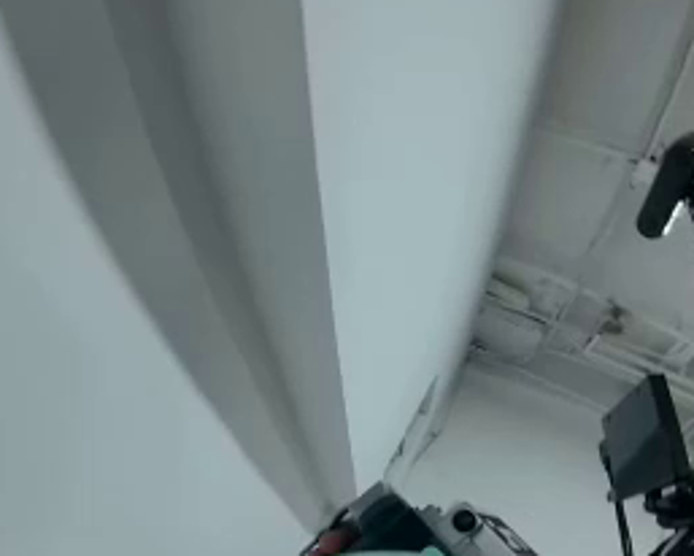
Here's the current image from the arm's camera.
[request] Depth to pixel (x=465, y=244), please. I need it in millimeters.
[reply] 1253
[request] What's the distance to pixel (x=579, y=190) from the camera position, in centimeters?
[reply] 183.6
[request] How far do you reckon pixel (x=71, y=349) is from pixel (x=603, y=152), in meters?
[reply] 1.999
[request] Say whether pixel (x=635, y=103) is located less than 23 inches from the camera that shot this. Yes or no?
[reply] No
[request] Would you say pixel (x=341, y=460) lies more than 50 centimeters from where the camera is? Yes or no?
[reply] Yes
